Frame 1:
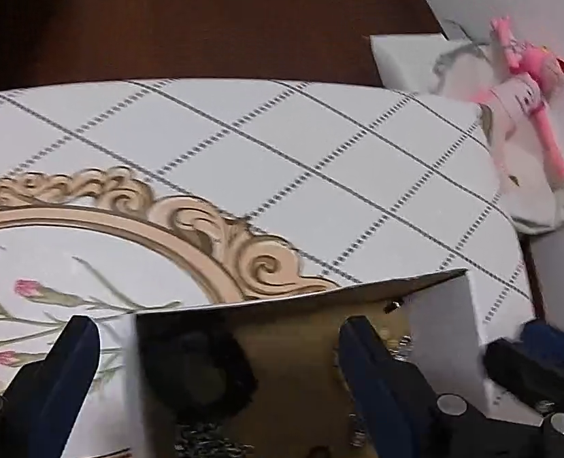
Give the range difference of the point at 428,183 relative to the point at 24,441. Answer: Around 24.9 cm.
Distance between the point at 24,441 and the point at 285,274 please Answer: Around 20.1 cm.
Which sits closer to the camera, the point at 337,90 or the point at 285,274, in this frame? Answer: The point at 285,274.
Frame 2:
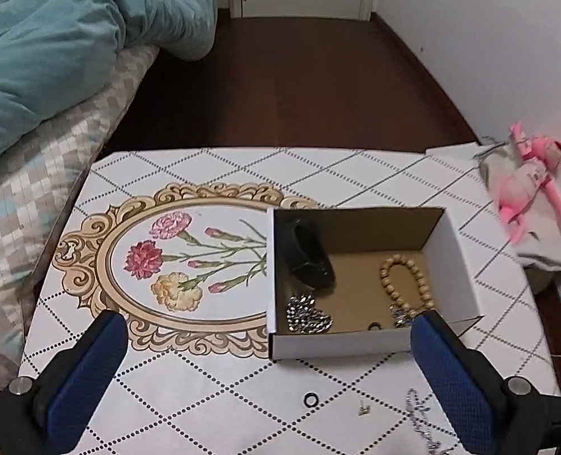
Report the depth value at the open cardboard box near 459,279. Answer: Around 28.6 cm.
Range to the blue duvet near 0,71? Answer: Around 32.7 cm.
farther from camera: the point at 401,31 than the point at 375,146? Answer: Yes.
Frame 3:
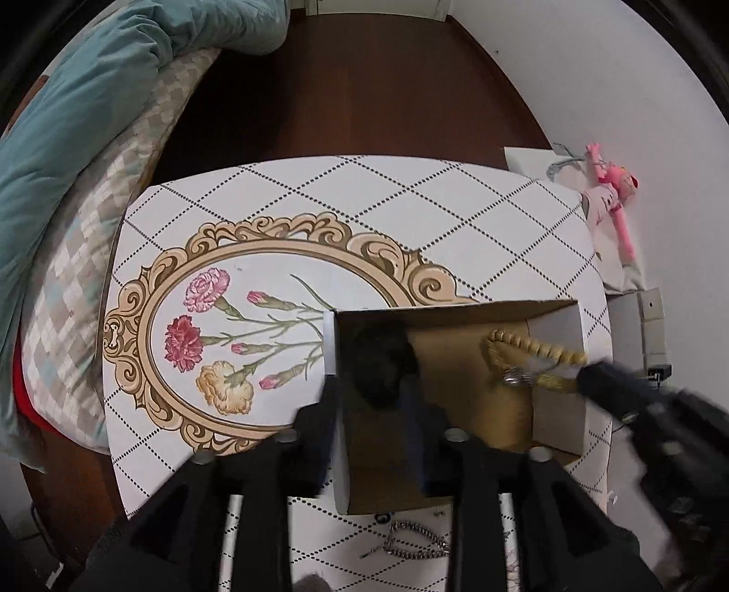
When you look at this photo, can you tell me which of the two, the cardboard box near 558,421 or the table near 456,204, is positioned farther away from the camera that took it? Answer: The table.
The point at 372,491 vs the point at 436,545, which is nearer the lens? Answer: The point at 372,491.
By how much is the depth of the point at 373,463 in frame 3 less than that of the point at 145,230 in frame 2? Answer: 17.8 cm.
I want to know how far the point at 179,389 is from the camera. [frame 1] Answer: Around 16.1 cm.
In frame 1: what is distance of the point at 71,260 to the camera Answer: Around 22.1 cm.
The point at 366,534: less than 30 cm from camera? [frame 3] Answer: Yes.
